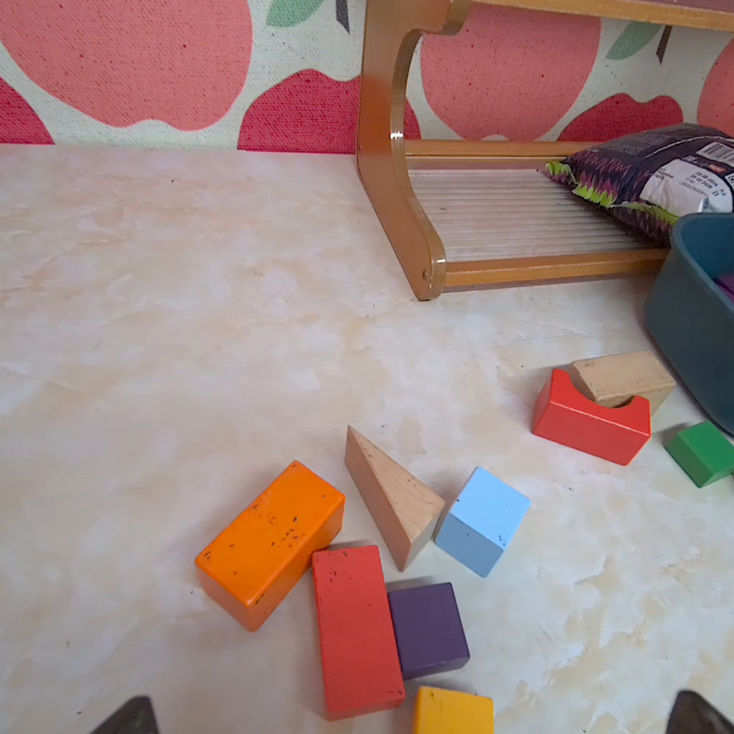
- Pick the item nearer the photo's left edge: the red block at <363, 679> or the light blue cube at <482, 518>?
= the red block
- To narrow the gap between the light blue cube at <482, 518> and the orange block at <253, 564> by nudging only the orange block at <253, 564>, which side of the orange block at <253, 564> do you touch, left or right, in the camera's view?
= left
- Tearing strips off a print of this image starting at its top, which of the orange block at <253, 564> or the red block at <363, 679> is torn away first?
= the orange block
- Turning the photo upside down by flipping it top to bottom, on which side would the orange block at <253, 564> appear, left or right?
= left
